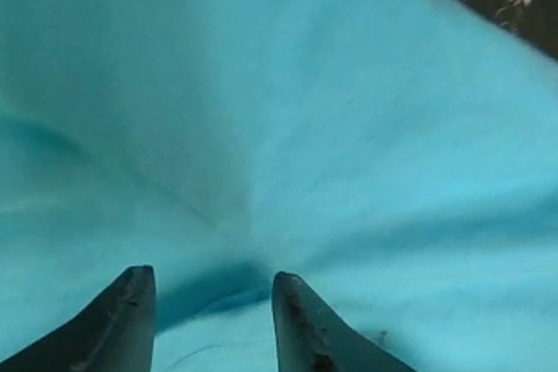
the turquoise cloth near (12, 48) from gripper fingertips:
0.07 m
